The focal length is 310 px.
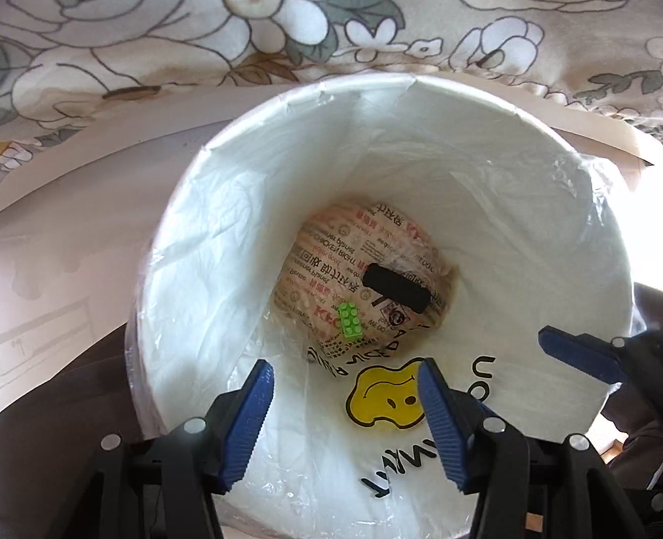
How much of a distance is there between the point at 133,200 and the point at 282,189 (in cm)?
31.7

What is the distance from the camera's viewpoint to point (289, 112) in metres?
0.09

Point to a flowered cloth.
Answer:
(295, 25)

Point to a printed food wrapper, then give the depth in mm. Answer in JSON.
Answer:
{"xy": [340, 254], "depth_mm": 370}

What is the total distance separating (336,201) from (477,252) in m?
0.16

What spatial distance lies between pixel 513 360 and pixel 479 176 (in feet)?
0.47

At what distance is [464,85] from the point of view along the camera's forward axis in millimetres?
89

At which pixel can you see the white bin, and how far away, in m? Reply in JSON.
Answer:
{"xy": [569, 239], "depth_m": 0.117}

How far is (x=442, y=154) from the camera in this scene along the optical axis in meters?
0.14

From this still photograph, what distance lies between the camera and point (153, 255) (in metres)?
0.09

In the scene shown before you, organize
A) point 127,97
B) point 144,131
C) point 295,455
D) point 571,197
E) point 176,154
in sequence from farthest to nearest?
point 176,154, point 144,131, point 295,455, point 571,197, point 127,97

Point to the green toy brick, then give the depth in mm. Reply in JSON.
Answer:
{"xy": [350, 322], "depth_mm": 376}

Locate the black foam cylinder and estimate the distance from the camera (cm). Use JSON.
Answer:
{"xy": [397, 291], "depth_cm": 37.0}

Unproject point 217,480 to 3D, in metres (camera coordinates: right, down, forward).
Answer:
(-0.029, 0.051, 0.059)

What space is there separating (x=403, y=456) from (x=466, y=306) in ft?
0.54

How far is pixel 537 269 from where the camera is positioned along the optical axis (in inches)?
6.79

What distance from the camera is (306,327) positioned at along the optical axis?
0.34 meters

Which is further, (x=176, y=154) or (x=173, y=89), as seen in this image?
(x=176, y=154)

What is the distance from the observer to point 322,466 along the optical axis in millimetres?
173

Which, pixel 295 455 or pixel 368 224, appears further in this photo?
pixel 368 224

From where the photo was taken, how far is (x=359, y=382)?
11.03 inches

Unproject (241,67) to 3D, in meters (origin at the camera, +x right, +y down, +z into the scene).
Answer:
(-0.032, -0.071, 0.087)
